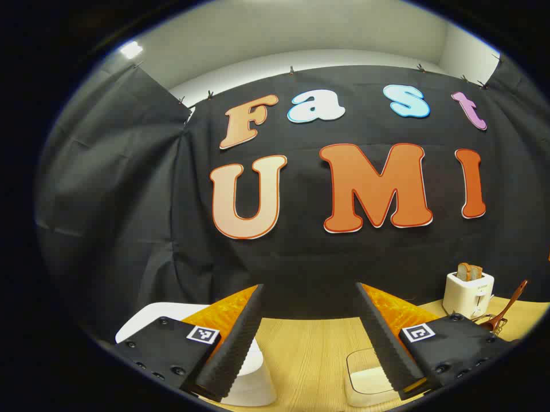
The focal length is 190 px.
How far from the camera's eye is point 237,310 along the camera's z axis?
110 millimetres

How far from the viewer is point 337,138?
55.7cm

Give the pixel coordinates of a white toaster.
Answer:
(468, 294)

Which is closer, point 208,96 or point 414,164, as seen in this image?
point 414,164

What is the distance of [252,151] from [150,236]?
0.60 meters

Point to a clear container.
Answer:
(367,375)

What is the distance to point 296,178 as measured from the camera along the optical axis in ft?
1.91

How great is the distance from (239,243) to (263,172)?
0.958 ft

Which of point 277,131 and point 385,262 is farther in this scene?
point 277,131

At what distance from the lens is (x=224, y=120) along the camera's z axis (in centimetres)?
82.0

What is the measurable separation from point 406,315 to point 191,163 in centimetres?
100.0

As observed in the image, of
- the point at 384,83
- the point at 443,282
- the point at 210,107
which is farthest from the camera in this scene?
the point at 210,107

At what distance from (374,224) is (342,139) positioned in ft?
1.09

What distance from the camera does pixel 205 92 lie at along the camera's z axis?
1005 millimetres

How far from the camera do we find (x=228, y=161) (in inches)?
28.48

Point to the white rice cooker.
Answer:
[252,377]

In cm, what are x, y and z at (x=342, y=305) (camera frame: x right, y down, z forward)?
(21.5, 38.8, 50.9)

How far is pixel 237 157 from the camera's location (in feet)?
2.31

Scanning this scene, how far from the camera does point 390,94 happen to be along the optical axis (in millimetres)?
506

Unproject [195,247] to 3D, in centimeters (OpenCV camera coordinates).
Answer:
(-36.2, 20.2, 74.4)

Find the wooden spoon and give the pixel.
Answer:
(507, 309)
